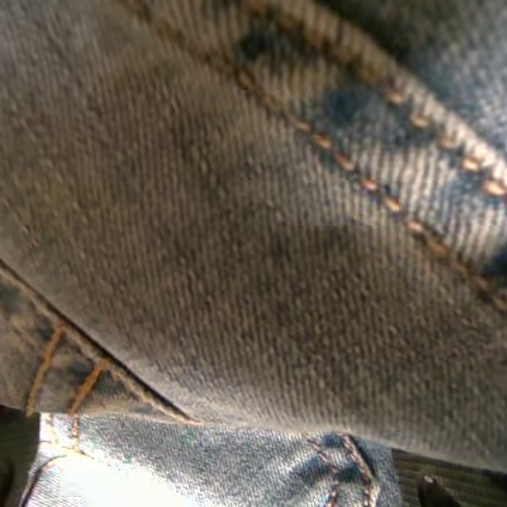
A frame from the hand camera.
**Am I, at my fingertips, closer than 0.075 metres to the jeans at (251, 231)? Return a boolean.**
true

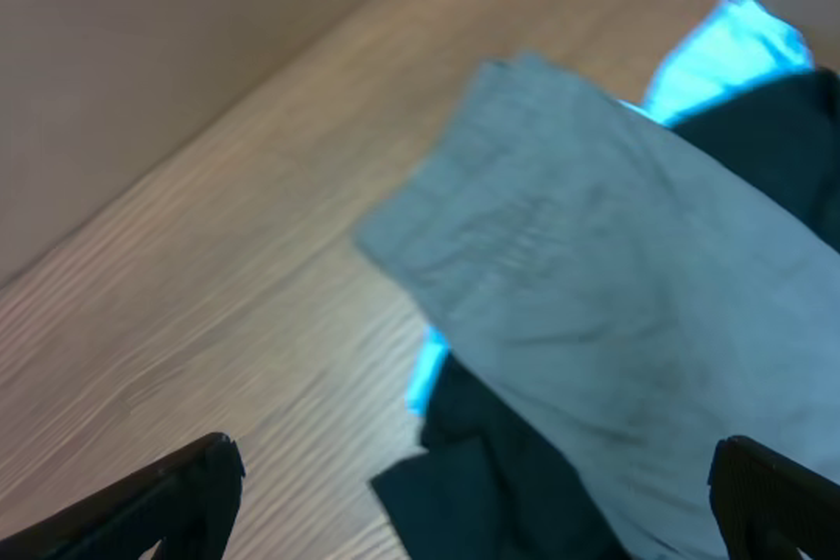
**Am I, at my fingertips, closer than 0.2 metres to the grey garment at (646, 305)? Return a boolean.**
false

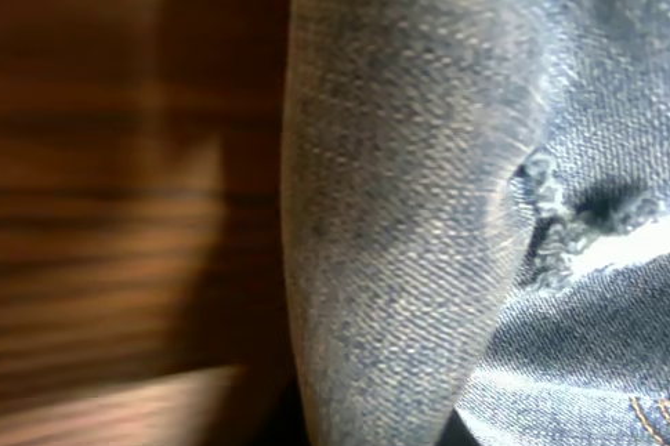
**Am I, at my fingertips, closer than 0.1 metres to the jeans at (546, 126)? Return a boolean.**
true

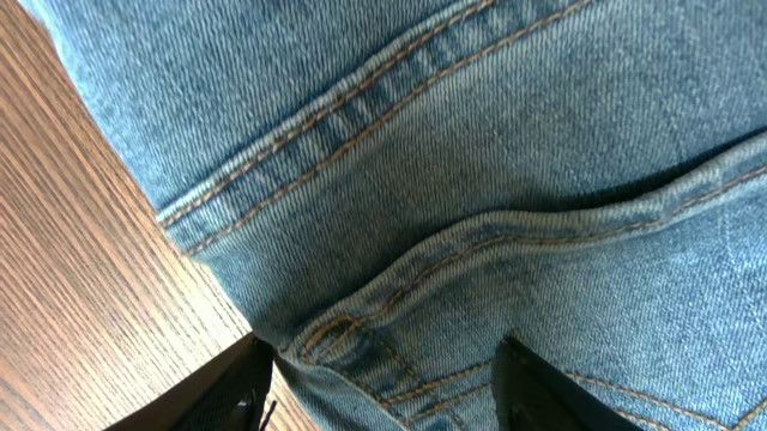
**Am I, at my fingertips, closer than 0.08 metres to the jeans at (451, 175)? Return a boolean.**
true

